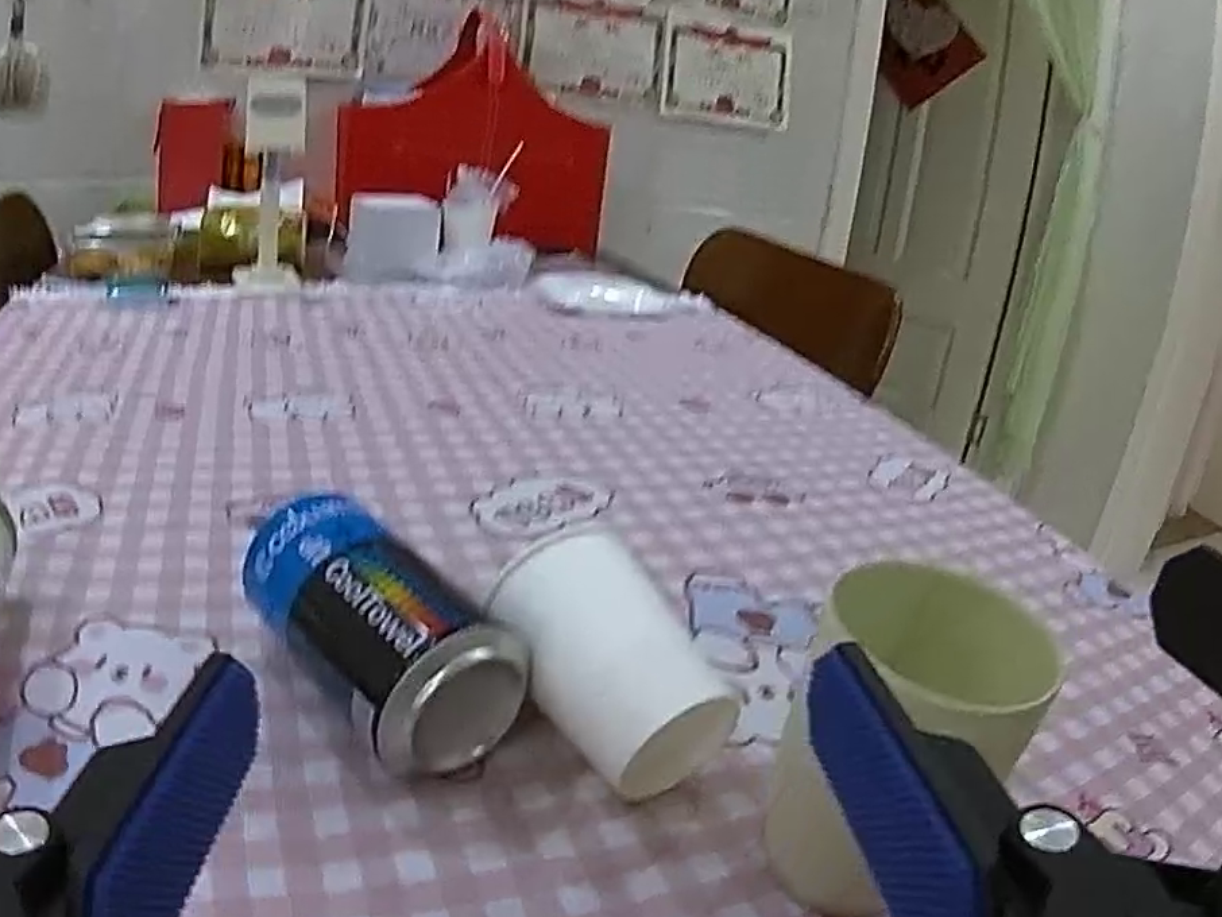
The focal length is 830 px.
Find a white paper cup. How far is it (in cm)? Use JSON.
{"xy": [623, 678], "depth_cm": 27.1}
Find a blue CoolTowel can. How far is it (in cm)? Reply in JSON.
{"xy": [428, 678], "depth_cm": 25.4}
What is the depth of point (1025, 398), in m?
2.068
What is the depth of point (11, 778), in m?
0.238
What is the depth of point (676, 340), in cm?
85.8
